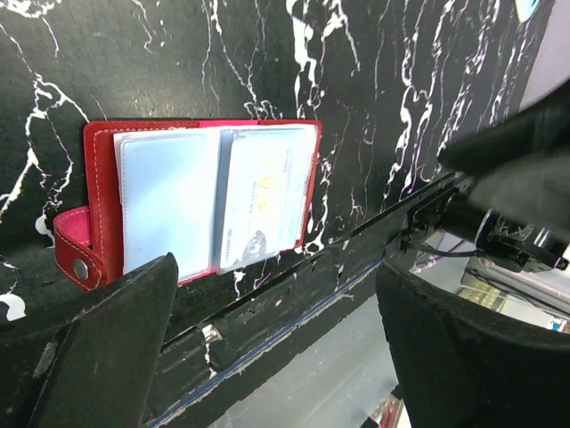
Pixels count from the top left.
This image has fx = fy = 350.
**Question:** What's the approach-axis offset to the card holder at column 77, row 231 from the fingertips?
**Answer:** Looks like 0.020 meters.

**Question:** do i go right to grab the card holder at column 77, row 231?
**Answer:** Nope

